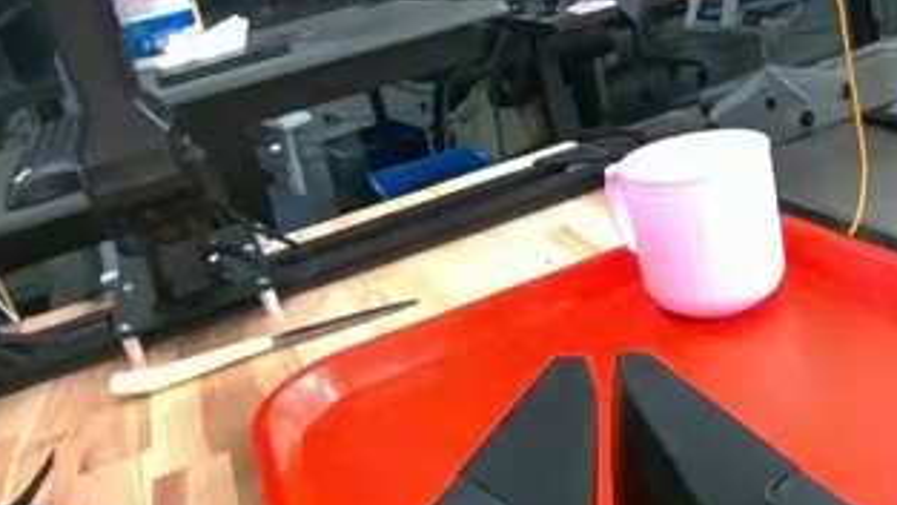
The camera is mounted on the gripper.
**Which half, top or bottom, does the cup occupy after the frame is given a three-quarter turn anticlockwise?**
bottom

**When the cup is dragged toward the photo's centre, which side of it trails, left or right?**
right

